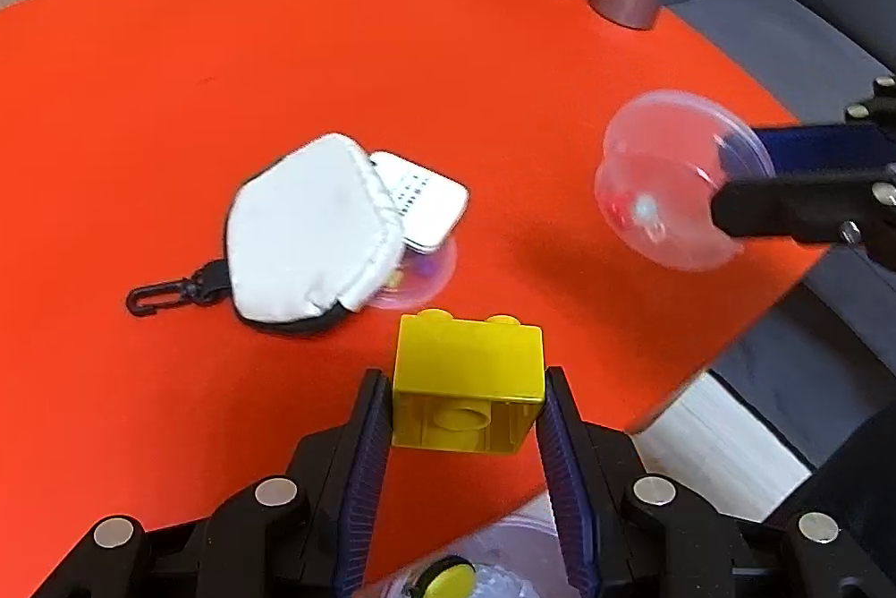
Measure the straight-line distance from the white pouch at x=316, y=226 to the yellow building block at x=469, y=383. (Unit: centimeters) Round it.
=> 12cm
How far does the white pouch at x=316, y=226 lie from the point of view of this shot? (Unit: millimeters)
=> 207mm
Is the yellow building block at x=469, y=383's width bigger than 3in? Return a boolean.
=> false
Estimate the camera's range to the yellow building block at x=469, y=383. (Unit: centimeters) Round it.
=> 11cm
